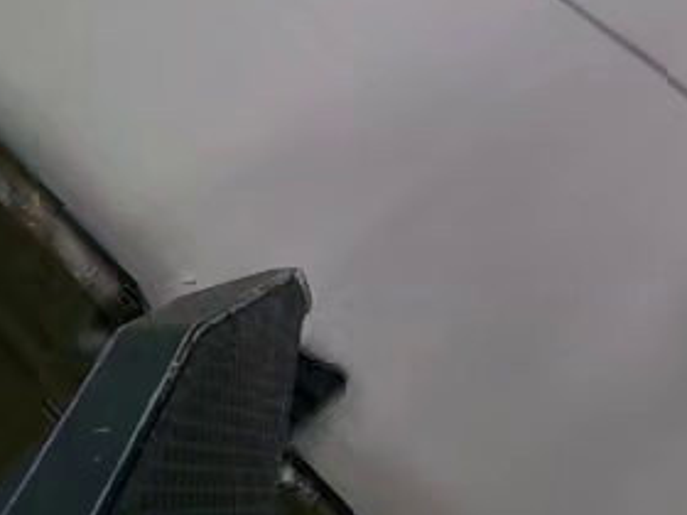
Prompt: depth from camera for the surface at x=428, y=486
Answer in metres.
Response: around 0.182 metres

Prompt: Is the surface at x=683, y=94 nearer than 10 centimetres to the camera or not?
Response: no

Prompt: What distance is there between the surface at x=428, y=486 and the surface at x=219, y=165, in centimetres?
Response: around 8.6 centimetres

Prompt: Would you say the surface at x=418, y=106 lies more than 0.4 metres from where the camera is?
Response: no

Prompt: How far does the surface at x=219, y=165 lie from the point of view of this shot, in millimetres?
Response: around 222 millimetres

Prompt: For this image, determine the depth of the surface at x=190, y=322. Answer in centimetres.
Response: around 8.2 centimetres

